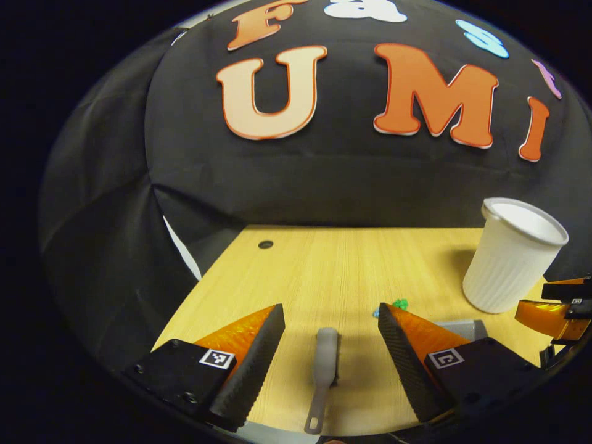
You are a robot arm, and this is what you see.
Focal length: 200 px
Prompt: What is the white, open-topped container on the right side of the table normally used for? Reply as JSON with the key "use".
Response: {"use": "holding rubbish or other small items"}

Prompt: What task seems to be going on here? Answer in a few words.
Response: Picking up a grey handled tool

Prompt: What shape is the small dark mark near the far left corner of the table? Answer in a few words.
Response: Round, like a small oval

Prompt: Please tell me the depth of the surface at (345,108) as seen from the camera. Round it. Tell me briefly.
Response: Close to 38 cm.

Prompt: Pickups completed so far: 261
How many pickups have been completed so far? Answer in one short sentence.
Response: So far, 261 pickups have been completed.

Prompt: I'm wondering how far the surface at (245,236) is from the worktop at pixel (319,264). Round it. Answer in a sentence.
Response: It comes to 29 cm.

